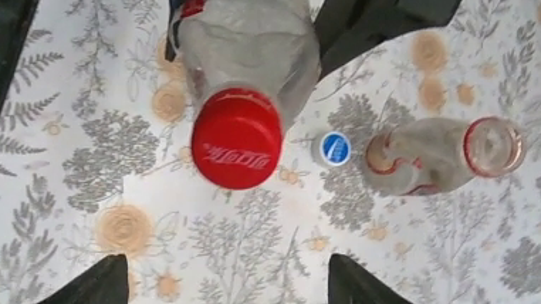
open gripper how much for the red cap seen at (236, 147)? Use a full sentence. A grasp on the red cap seen at (236, 147) requires a jaw opening of about 2.8 centimeters.
Would you say the bottle seen at (246, 37) or the red cap seen at (236, 147) is farther from the camera? Use a full sentence. For the bottle seen at (246, 37) versus the red cap seen at (236, 147), the deeper object is the bottle.
